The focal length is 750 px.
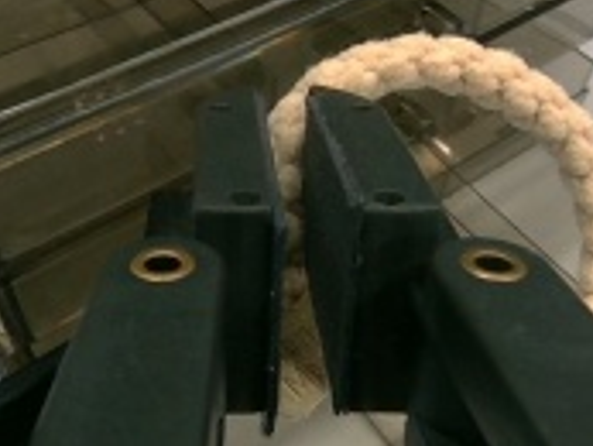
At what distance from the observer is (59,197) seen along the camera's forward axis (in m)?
0.153

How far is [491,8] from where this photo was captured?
8.39 inches

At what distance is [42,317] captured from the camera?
17.4 cm

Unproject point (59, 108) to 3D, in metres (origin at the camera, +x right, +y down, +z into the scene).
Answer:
(-0.047, -0.023, 0.142)

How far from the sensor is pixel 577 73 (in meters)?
0.277

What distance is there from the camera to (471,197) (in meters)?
0.270

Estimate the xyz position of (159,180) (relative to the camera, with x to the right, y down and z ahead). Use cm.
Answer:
(-3.2, -1.0, 17.0)

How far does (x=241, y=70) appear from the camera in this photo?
164 mm

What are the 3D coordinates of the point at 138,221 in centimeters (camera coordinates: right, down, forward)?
(-3.8, 0.0, 17.6)

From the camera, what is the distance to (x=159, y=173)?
0.555 feet

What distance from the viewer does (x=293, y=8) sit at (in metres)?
0.168

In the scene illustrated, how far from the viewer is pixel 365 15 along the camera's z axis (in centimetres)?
17.9
